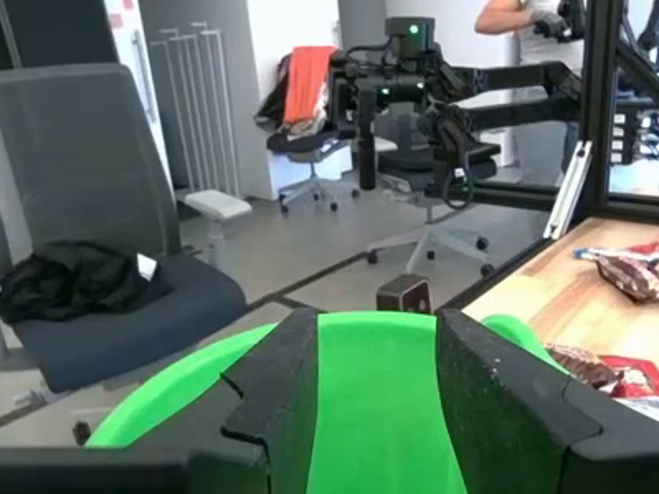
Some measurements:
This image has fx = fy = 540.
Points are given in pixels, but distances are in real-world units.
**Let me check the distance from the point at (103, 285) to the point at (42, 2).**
4.8 ft

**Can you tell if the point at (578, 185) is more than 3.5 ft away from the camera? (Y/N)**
N

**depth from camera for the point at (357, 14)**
12.8 ft

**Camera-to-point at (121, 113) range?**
4.1 ft

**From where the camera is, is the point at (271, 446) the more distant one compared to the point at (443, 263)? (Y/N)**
N

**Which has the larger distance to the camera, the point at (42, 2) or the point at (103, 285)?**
The point at (42, 2)

